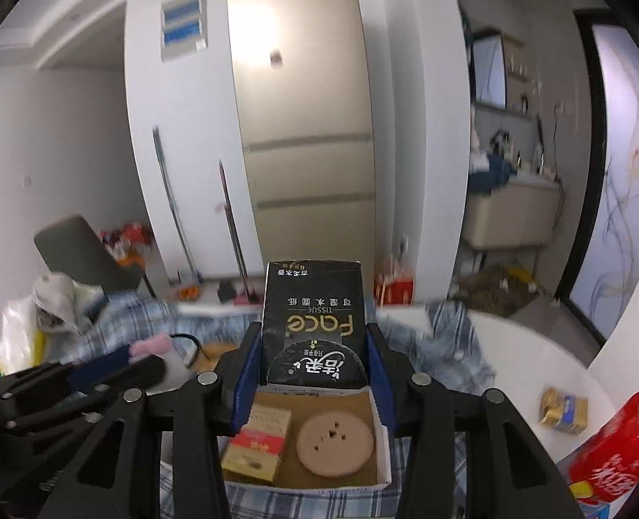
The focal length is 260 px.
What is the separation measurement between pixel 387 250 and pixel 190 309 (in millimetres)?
1509

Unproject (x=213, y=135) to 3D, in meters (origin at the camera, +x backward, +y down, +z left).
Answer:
(-1.333, -0.744, 0.624)

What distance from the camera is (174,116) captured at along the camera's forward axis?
49.13 inches

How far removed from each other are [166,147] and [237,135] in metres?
0.491

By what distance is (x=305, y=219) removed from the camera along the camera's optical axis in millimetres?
1091

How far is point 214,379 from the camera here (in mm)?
69

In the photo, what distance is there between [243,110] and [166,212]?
1063 mm

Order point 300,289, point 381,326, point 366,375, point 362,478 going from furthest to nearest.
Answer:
point 381,326
point 362,478
point 300,289
point 366,375

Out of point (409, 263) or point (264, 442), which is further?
point (409, 263)

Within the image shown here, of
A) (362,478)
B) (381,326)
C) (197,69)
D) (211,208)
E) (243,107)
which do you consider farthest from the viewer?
(211,208)

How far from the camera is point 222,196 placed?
1523 mm

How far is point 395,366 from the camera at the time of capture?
8.3 centimetres

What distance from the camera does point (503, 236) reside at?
1.211 metres

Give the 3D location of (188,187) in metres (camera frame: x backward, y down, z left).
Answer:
(-1.481, -0.469, 0.842)

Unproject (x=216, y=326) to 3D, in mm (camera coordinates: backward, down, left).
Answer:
(-400, 111, 172)

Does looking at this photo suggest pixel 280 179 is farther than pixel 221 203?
No

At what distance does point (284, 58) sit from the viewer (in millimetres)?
760

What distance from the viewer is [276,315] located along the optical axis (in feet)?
0.370

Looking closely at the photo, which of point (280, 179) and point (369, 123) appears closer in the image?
point (369, 123)

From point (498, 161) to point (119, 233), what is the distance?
3463 millimetres

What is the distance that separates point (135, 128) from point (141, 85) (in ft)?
1.017

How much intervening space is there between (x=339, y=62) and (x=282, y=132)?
363 mm

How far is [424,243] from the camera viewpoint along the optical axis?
1249mm
